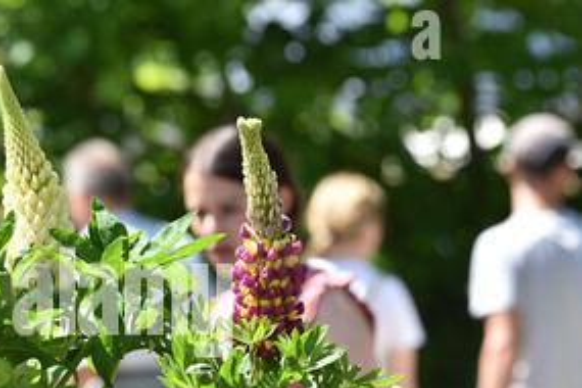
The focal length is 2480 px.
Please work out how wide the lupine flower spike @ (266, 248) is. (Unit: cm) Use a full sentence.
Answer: The true width of the lupine flower spike @ (266, 248) is 6.4 cm.
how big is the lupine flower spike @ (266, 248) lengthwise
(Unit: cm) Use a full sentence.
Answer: Along its longest axis, the lupine flower spike @ (266, 248) measures 23.7 cm.
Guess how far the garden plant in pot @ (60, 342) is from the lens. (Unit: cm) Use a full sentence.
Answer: The garden plant in pot @ (60, 342) appears at a camera distance of 253.9 cm.
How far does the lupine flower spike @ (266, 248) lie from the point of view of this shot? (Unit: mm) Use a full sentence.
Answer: The distance between the lens and the lupine flower spike @ (266, 248) is 2491 mm.
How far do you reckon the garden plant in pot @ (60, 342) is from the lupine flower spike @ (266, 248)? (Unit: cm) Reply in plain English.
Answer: Straight-line distance, the garden plant in pot @ (60, 342) to the lupine flower spike @ (266, 248): 23.4 cm.
